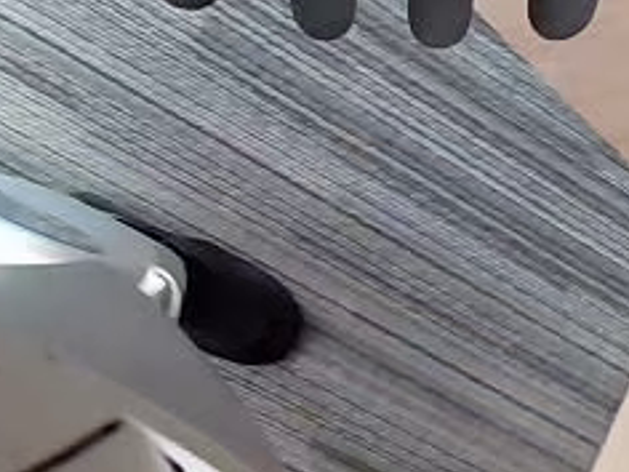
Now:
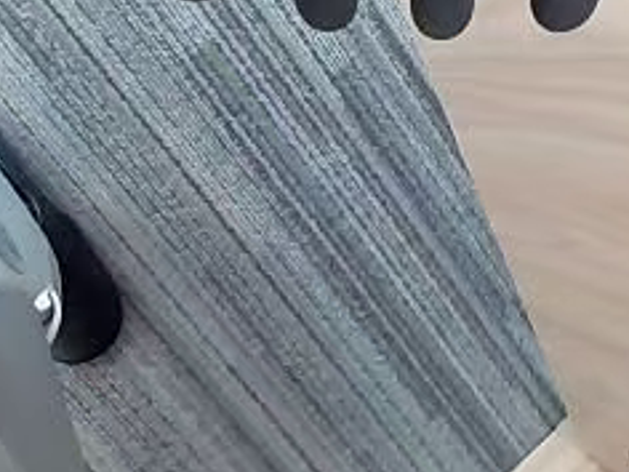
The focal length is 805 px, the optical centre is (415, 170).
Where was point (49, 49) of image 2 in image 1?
[63, 82]
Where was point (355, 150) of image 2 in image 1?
[384, 65]
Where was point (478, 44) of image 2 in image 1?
out of view
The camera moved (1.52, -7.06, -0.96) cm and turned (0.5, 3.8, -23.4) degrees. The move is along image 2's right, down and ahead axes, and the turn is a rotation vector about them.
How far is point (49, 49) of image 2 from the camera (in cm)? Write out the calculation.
Match in image 1: (63, 82)
Lens distortion: small
Without the rotation = (63, 82) rotated by (-0.5, -3.8, 23.4) degrees = (65, -61)
Disparity in y = -61 - 49 = -110 px
Pixels from centre = -61 - 170 = -231 px
Depth = (focal length × move down - pixels from centre × move ahead) / disparity = (805 × (-7.06) - (-231) × (-0.96)) / (-110) = (-5683.3 - 221.76) / (-110) = -5905.06 / (-110) = 53.7 cm
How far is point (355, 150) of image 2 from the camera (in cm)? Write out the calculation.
Match in image 1: (384, 65)
Lens distortion: small
Without the rotation = (384, 65) rotated by (-0.5, -3.8, 23.4) degrees = (375, 57)
Disparity in y = 57 - 150 = -93 px
Pixels from centre = 57 - 170 = -113 px
Depth = (focal length × move down - pixels from centre × move ahead) / disparity = (805 × (-7.06) - (-113) × (-0.96)) / (-93) = (-5683.3 - 108.48) / (-93) = -5791.78 / (-93) = 62.3 cm
